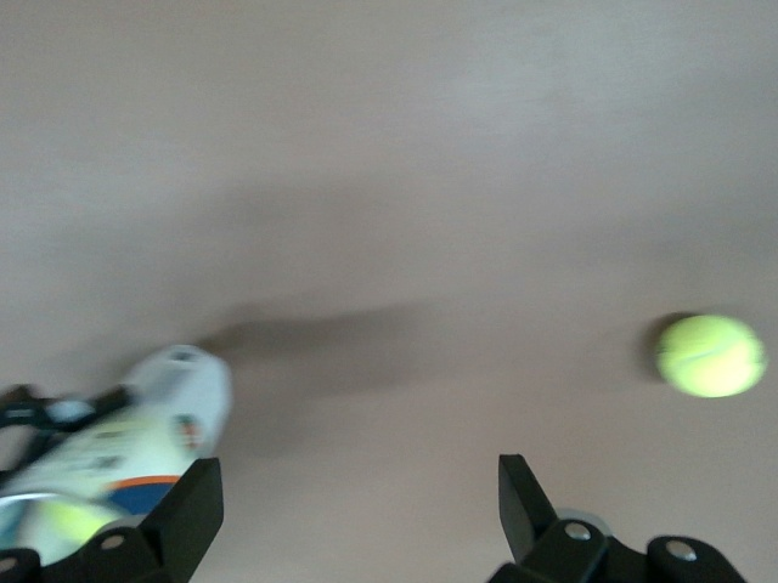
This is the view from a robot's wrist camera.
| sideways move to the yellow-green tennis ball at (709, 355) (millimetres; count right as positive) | 266 |
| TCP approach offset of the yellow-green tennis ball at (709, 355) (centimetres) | 20.5 |
